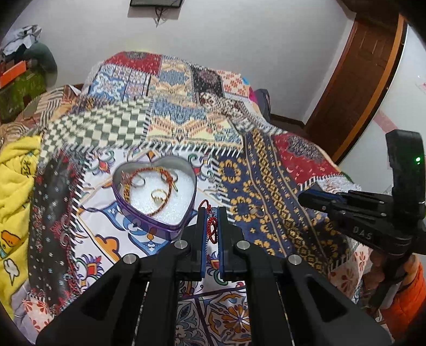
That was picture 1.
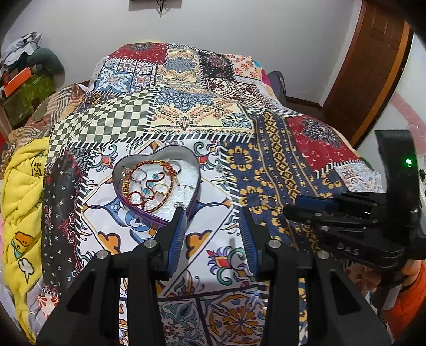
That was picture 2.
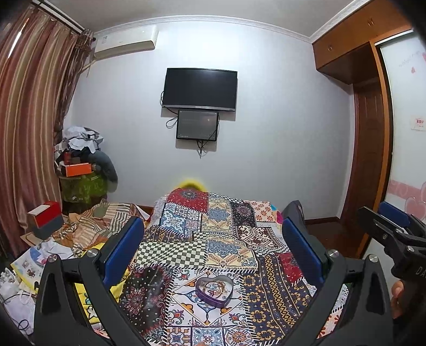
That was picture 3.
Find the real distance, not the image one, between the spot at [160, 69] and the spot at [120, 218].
60.1 in
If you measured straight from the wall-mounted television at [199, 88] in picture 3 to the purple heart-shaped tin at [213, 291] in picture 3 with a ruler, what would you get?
63.6 in
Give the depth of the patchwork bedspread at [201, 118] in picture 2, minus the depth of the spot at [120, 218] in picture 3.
-29.8 in
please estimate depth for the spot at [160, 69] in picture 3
58.7 in
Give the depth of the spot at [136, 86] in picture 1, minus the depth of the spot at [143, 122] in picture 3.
-43.4 in
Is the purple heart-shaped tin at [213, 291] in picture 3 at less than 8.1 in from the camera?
no
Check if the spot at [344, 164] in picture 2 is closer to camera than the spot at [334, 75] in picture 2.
yes
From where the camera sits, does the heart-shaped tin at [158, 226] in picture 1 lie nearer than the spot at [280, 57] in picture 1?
yes
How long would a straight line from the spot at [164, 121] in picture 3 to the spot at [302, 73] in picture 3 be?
67.5 in
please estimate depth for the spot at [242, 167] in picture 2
9.6 in
